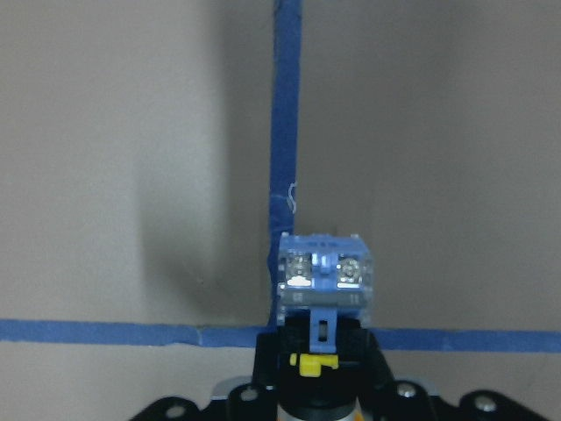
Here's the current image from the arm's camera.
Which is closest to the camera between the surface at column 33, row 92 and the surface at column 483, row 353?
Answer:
The surface at column 33, row 92.
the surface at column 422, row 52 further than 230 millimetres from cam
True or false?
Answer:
False.
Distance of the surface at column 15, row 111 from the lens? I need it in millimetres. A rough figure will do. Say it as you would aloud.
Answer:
One hundred fifty millimetres.
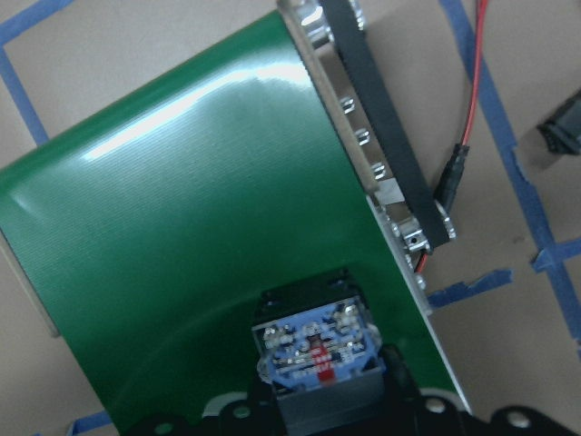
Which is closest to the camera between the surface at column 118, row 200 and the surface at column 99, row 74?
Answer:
The surface at column 118, row 200.
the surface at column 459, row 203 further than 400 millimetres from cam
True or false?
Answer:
False.
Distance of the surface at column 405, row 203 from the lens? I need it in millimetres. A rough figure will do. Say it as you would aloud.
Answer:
One hundred eighty-six millimetres.
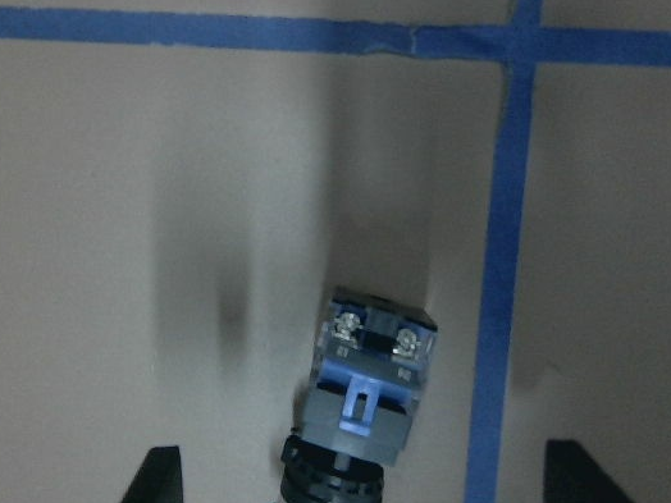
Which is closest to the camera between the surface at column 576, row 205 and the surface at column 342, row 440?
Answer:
The surface at column 342, row 440.
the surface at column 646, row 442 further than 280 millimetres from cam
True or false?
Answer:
False.
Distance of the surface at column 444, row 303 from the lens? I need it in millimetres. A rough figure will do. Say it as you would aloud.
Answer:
One hundred eighty-eight millimetres.
